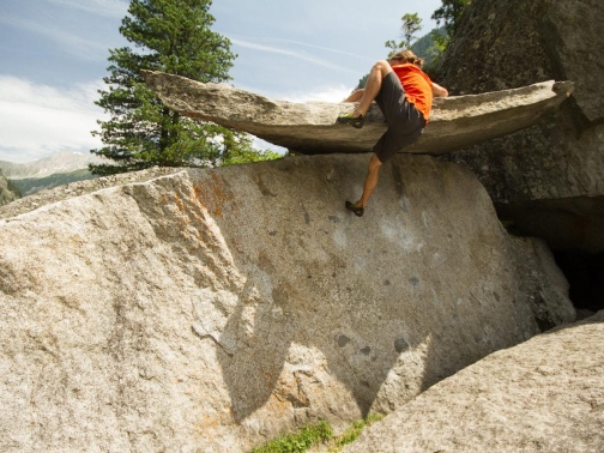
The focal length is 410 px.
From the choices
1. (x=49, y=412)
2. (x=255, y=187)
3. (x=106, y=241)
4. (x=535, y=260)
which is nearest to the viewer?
(x=49, y=412)

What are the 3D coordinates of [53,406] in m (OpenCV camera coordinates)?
(-2.65, 1.92, 4.43)

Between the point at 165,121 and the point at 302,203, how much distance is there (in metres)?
20.5

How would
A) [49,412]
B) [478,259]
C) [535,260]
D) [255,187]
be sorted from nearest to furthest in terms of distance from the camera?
1. [49,412]
2. [255,187]
3. [478,259]
4. [535,260]

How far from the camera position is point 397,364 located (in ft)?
20.9

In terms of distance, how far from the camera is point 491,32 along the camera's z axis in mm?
10405

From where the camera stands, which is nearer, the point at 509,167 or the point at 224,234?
the point at 224,234

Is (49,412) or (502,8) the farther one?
(502,8)

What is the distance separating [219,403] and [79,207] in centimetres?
301

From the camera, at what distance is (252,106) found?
20.6ft

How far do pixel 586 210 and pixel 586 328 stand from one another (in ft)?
17.2

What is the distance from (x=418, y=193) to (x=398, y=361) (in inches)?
136

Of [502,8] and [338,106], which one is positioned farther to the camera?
[502,8]

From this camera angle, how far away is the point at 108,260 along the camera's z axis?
5209 millimetres

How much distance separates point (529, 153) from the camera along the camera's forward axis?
10122 millimetres

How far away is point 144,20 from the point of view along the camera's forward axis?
1073 inches

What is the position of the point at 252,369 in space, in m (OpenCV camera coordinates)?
(-0.67, 1.93, 5.57)

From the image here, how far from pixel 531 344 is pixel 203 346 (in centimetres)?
483

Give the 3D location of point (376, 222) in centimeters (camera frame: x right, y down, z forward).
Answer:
(136, -8, 751)

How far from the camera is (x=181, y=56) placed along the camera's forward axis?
26845 millimetres

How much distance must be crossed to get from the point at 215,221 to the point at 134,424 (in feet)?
9.02

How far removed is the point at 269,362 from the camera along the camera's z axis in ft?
18.7

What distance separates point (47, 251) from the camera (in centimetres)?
485
